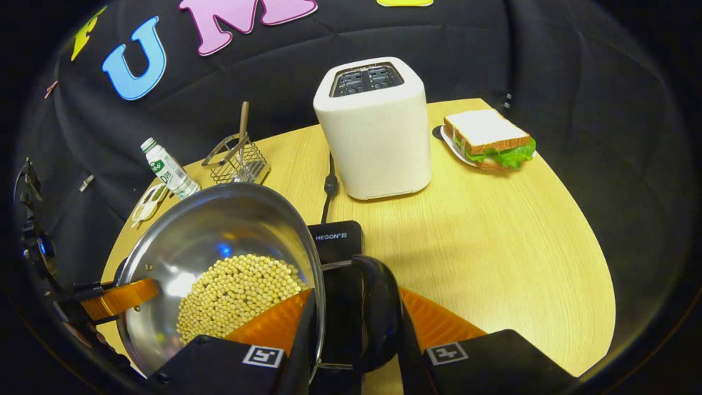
Tell me the distance between the camera and the point at (270, 76). In millimetres, please. 527 millimetres.
Any sandwich in view? Yes
Can you see the steel pot? Yes
Distance of the white toaster from the lens? In millimetres, please. Its depth is about 214 millimetres.
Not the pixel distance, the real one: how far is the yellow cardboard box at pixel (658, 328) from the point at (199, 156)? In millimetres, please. I don't see the yellow cardboard box anywhere in the frame.
From the camera, how far is the point at (427, 208)? In millimetres, please. It's 272 millimetres away.
Please report the distance between the lens and the black induction cooktop. In millimetres, please. Around 219 millimetres.
